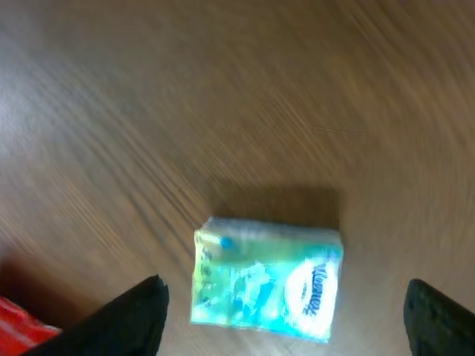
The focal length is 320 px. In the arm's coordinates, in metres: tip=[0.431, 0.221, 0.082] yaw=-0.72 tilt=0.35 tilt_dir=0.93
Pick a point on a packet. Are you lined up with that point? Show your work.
Packet: pixel (265, 275)
Where the gripper would land: (288, 235)
Gap right in the image ≈ -0.011 m
Gap up in the image ≈ -0.019 m
Image right, in the arm's axes = (cos(yaw), sin(yaw)) = (cos(-0.72), sin(-0.72)) = (0.752, -0.659)
Image up, in the arm's axes = (-sin(yaw), cos(yaw)) = (0.659, 0.752)
Move = gap right × image right + gap up × image up = -0.011 × (0.752, -0.659) + (-0.019) × (0.659, 0.752) = (-0.021, -0.007) m
New position = tip + move = (0.431, 0.221) + (-0.021, -0.007) = (0.410, 0.214) m
Length of the move = √((-0.021)² + (-0.007)²) = 0.022 m
Lined up (within 0.02 m)? 0.022 ≥ 0.02, so no
